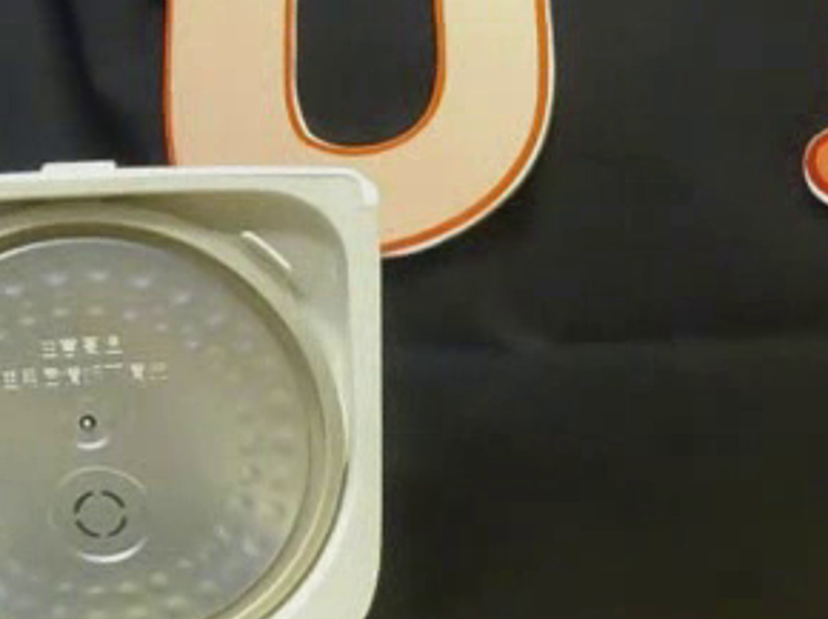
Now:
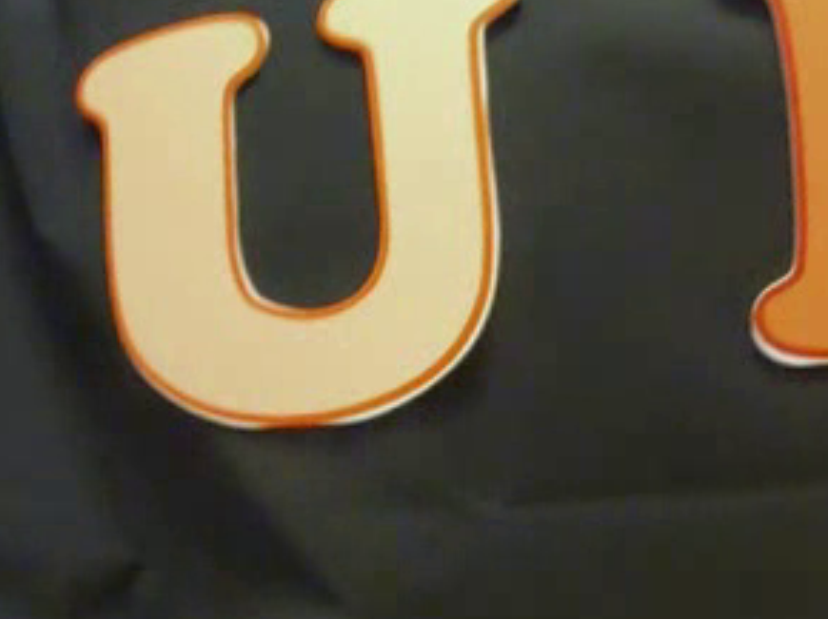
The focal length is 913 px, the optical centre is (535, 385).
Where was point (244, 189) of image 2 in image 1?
[303, 37]
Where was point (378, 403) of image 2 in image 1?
[428, 235]
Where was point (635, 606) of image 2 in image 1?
[673, 461]
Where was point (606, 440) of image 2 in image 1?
[652, 284]
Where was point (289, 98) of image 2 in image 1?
out of view
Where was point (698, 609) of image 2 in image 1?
[736, 467]
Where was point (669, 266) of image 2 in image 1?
[722, 112]
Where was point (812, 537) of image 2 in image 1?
out of view
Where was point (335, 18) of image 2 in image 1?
out of view
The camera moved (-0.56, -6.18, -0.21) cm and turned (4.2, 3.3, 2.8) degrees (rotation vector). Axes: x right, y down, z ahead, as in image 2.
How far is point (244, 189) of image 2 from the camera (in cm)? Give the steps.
Match in image 1: (303, 37)
Lens distortion: too large to triangulate
Estimated depth: about 53.0 cm
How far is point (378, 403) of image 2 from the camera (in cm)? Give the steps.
Match in image 1: (428, 235)
Lens distortion: too large to triangulate
Estimated depth: about 50.4 cm
